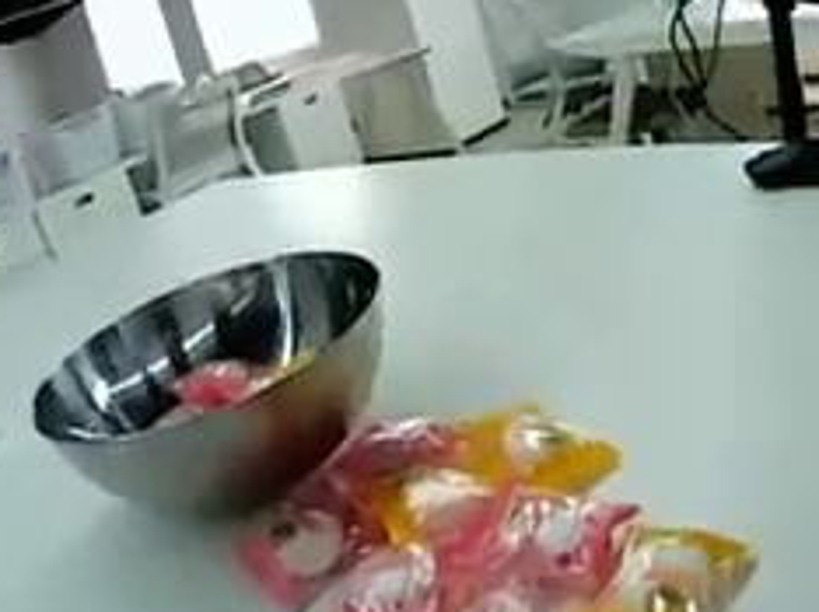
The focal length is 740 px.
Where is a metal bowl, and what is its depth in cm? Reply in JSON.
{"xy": [288, 309], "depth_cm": 44.4}
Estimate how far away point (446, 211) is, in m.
0.759
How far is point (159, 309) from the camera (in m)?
0.444
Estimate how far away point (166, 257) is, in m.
0.935
